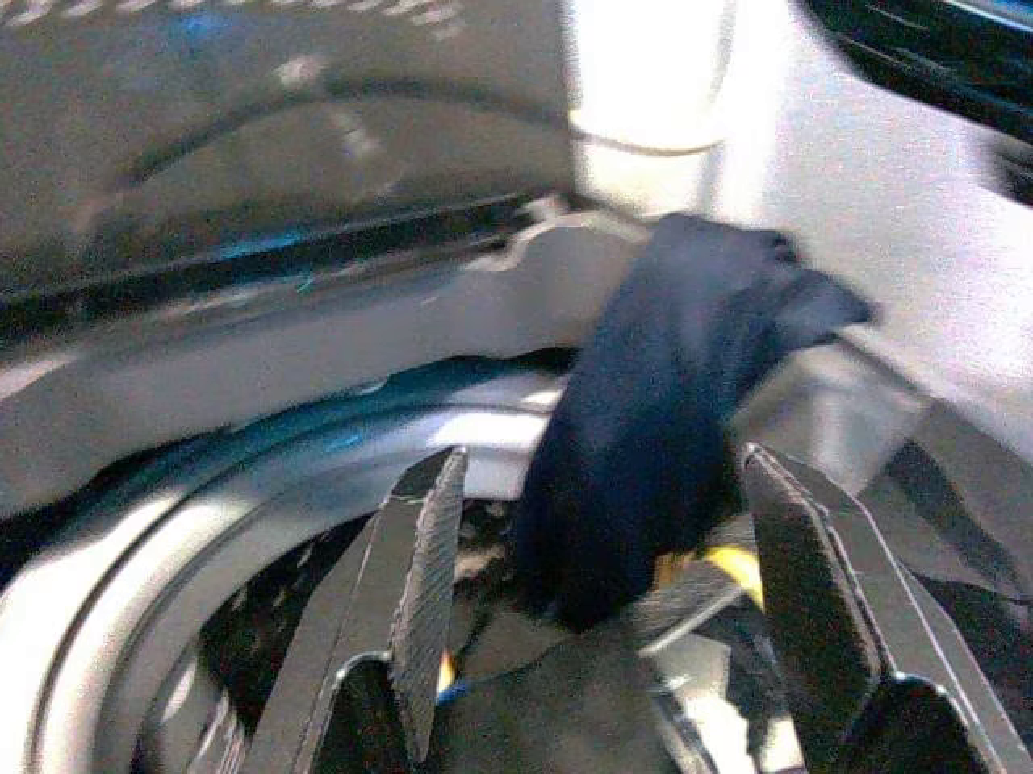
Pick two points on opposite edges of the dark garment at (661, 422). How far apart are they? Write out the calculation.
True span ≈ 10.5 cm
Endpoints: (578, 360), (721, 468)
Span in the image = √((721 − 578)² + (468 − 360)²) = 179 px
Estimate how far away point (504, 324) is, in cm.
46.1
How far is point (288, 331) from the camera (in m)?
0.398
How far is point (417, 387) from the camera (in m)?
0.518
